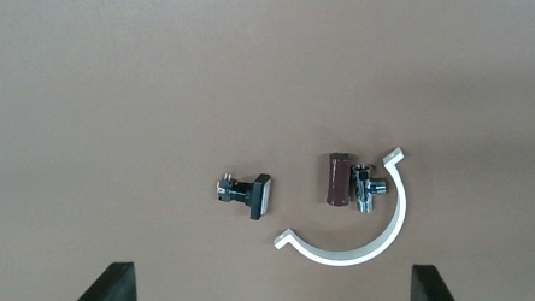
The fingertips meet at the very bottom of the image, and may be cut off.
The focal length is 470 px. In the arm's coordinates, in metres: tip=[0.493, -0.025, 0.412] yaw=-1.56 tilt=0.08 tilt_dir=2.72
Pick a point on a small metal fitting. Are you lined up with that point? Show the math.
Small metal fitting: pixel (366, 187)
Where the gripper would land: (305, 111)
Gap right in the image ~ 0.075 m
Gap up in the image ~ -0.093 m
Image right, in the arm's axes = (cos(yaw), sin(yaw)) = (cos(-1.56), sin(-1.56)) = (0.011, -1.000)
Image up, in the arm's axes = (-sin(yaw), cos(yaw)) = (1.000, 0.011)
Move = gap right * image right + gap up * image up = 0.075 * (0.011, -1.000) + (-0.093) * (1.000, 0.011) = (-0.092, -0.076) m
New position = tip + move = (0.493, -0.025) + (-0.092, -0.076) = (0.401, -0.101) m
Distance to move = sqrt((-0.092)**2 + (-0.076)**2) = 0.119 m
Lined up (within 0.02 m)? 0.119 >= 0.02, so no
